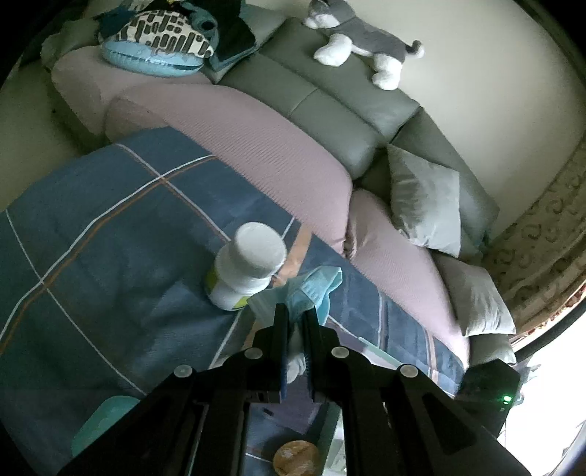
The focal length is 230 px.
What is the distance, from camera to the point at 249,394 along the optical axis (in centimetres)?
6.3

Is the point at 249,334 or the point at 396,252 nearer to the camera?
the point at 249,334

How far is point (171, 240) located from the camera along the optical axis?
23.3 cm

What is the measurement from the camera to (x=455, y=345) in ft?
1.829

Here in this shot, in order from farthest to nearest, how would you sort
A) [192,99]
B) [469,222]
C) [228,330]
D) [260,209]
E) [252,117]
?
1. [469,222]
2. [252,117]
3. [192,99]
4. [260,209]
5. [228,330]

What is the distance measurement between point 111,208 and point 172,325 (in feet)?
0.505

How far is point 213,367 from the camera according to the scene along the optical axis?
0.618ft

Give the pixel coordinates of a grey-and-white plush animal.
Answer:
(367, 47)

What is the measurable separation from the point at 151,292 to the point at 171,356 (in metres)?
0.066

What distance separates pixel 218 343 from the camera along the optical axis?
0.677 feet

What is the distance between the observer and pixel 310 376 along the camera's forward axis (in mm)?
72

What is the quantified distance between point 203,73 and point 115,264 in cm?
94.2

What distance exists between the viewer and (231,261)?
0.187 metres

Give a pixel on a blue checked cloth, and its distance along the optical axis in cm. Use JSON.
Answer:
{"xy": [110, 234], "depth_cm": 18.3}

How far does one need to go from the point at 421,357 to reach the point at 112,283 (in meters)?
0.551

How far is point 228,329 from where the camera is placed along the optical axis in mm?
222

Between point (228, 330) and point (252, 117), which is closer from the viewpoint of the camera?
point (228, 330)

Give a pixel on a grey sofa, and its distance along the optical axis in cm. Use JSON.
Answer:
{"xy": [330, 99], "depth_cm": 76.6}

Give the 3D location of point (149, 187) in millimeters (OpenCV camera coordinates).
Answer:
(-187, -84, 244)

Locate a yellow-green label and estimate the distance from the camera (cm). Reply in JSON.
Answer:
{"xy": [212, 282], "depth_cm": 21.5}

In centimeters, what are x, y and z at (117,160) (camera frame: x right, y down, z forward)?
(-24.8, -13.0, 22.9)
